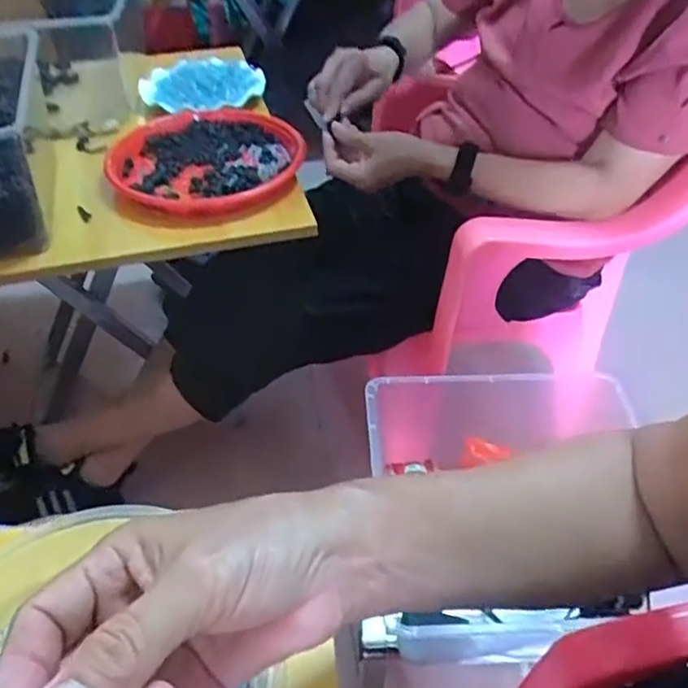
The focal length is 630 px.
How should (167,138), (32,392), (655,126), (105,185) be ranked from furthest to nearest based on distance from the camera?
(32,392) > (167,138) > (105,185) > (655,126)

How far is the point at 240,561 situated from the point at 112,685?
0.173 feet

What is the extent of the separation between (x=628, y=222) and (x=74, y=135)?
2.399 feet

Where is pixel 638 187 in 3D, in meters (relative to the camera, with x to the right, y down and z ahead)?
(0.335, -0.178, 0.720)

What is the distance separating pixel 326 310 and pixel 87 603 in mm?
603

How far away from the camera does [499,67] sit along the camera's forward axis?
790mm

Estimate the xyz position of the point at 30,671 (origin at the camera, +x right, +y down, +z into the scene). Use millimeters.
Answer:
(-102, 106, 206)

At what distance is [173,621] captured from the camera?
20.7 centimetres

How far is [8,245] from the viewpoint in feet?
2.192

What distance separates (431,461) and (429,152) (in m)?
0.382

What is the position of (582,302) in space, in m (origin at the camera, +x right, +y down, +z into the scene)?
(0.330, -0.058, 0.877)

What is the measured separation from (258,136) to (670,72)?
0.493m

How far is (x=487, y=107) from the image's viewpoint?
2.665 feet

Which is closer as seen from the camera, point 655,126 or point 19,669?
point 19,669

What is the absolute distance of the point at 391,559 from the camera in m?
0.269

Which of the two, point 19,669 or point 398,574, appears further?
point 398,574

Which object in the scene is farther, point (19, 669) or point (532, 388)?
point (532, 388)

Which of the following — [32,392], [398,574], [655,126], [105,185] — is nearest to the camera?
[398,574]

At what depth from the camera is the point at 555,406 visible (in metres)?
0.769

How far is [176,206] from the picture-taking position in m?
0.723

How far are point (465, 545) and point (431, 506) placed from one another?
0.025 meters

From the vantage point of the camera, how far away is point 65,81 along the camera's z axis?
102.8cm

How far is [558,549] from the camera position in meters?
0.315
